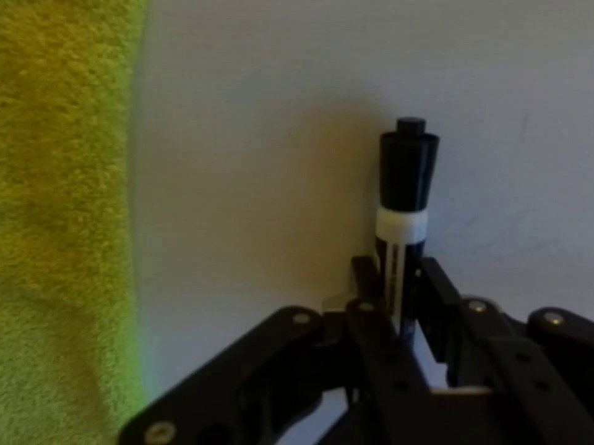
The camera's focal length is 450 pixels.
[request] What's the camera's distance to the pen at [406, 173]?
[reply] roughly 5.6 inches
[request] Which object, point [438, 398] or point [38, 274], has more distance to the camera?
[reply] point [38, 274]
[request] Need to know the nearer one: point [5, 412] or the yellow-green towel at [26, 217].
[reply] the yellow-green towel at [26, 217]
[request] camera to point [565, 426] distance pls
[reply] roughly 2.9 inches
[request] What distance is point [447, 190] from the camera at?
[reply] roughly 6.5 inches
